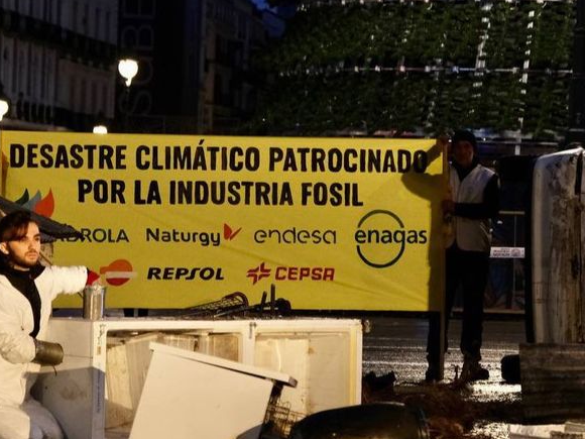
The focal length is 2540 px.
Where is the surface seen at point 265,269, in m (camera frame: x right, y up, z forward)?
(-0.22, -0.42, 21.05)

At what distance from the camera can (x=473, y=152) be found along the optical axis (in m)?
21.5

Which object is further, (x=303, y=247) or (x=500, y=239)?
(x=500, y=239)

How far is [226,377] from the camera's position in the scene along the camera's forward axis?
45.6 feet

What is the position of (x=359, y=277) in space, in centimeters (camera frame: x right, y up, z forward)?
(56, -48, 2113)

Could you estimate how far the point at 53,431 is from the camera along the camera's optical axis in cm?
1463

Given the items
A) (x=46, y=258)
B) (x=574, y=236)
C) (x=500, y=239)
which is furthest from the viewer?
(x=500, y=239)

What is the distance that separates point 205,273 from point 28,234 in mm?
6585

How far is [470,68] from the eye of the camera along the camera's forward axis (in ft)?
134

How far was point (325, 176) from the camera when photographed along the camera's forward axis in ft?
69.3

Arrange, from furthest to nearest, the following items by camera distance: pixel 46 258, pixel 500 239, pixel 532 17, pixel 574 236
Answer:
pixel 532 17
pixel 500 239
pixel 574 236
pixel 46 258

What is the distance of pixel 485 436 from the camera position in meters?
16.4

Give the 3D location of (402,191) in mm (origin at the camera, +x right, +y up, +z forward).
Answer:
(921, 235, 21193)

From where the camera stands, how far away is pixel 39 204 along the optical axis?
20770mm

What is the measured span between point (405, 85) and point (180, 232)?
810 inches

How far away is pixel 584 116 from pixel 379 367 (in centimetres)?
431

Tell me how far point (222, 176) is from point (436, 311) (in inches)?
82.7

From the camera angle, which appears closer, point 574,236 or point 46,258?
point 46,258

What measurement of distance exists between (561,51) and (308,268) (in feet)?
65.4

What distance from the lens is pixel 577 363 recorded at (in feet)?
56.3

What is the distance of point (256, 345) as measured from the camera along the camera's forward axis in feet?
51.9

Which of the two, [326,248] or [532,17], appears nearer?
[326,248]

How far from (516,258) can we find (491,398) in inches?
595
